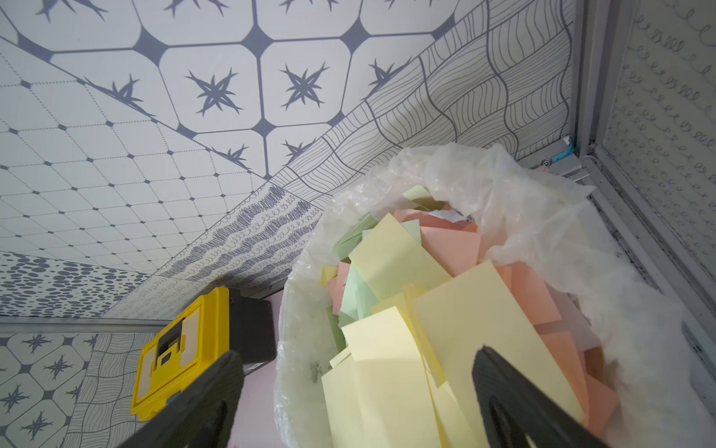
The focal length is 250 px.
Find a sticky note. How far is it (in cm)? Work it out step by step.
Location: (391, 260)
Opposite edges: (373, 291), (420, 245)
Size in the image = √((420 − 373)² + (291 − 245)²) = 66 px
True size ≈ 5.0 cm
Distance from the camera = focal length × true size / size in the image = 250 × 5.0 / 66 = 18.9 cm
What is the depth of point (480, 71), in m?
0.281
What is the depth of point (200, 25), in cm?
20.6
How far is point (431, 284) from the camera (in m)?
0.177
